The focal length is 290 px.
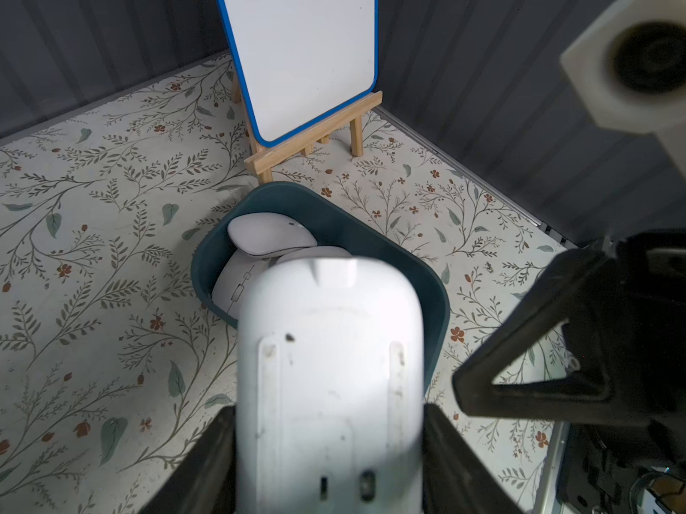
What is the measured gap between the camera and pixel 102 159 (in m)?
0.355

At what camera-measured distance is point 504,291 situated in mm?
413

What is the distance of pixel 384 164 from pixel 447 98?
6.93 inches

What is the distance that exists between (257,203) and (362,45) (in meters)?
0.232

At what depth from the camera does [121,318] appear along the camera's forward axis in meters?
0.279

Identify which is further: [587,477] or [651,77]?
[587,477]

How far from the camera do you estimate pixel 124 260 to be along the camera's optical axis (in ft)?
1.003

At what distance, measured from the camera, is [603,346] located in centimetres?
12.0

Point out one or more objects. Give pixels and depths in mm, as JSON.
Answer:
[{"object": "smooth white plastic computer mouse", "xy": [330, 356], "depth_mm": 73}]

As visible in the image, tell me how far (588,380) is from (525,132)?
0.470 metres

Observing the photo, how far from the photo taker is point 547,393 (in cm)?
12.1

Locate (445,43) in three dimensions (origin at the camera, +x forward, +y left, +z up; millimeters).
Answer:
(477, -164, 325)

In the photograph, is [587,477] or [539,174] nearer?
[587,477]

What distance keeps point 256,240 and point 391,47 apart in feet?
1.496

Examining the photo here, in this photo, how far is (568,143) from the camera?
1.510 ft

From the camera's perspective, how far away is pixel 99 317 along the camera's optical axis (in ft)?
0.900

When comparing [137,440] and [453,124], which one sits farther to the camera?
[453,124]

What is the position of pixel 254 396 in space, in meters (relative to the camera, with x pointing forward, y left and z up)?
(0.071, 0.022, -0.033)
